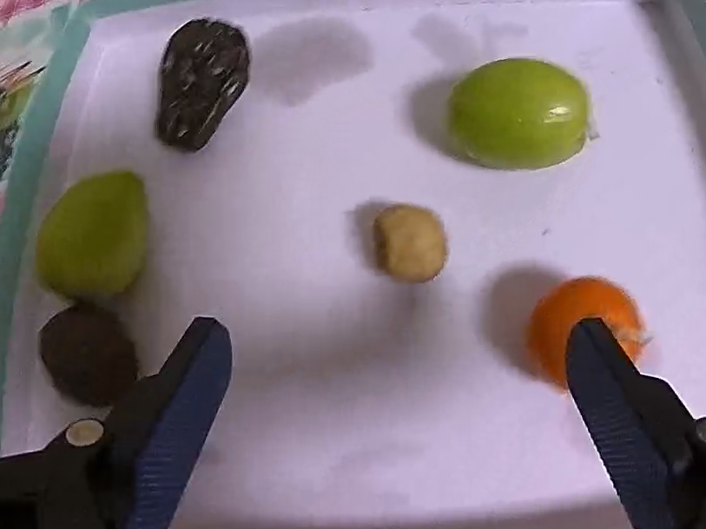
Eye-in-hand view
[request] Teleop here, how wide is the green fruit at [515, 111] so I can set the jaws?
[reply] About 4.9 centimeters.
[request] How far does the white tray at [389, 445] sit from the green fruit at [515, 111]?
[reply] About 11.4 centimeters.
